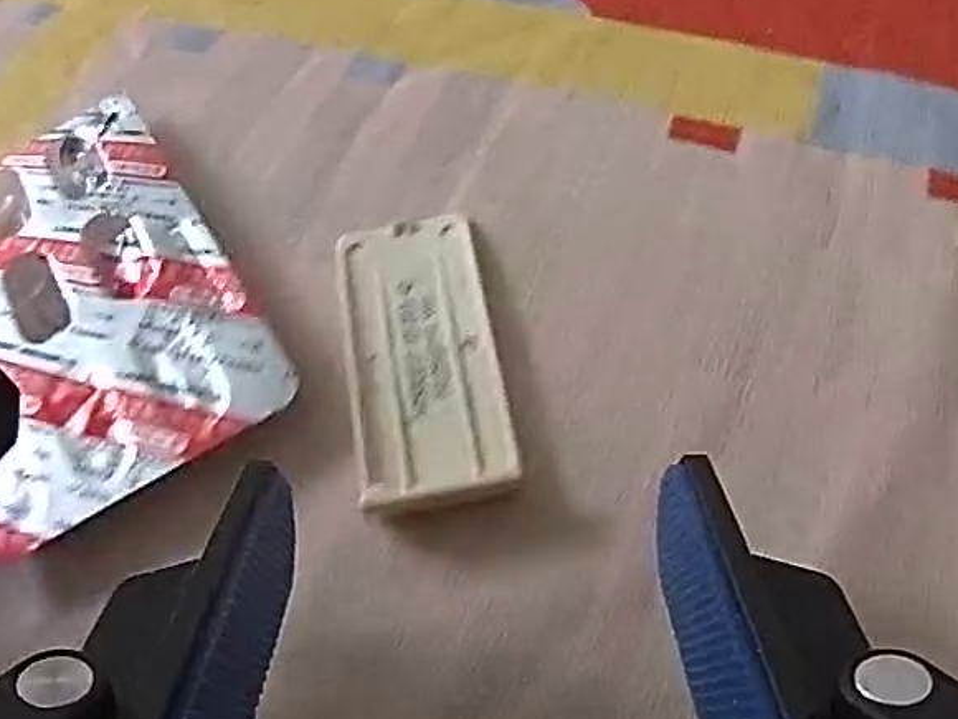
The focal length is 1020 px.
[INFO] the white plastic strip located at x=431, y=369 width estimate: 1.0 inches.
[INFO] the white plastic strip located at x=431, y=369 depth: 6.3 inches.
